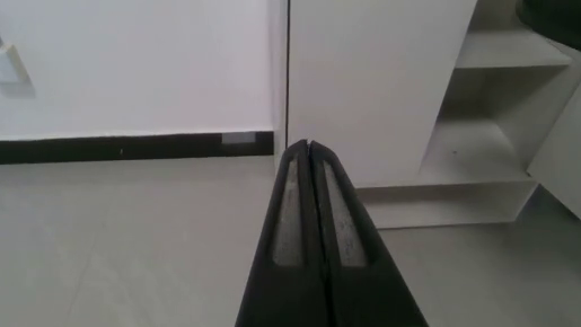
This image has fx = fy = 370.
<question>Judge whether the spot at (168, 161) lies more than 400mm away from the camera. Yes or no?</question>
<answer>yes</answer>
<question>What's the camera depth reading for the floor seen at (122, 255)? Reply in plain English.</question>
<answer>Its depth is about 600mm.</answer>
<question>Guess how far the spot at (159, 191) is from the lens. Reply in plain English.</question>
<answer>The camera is 702mm from the spot at (159, 191).</answer>
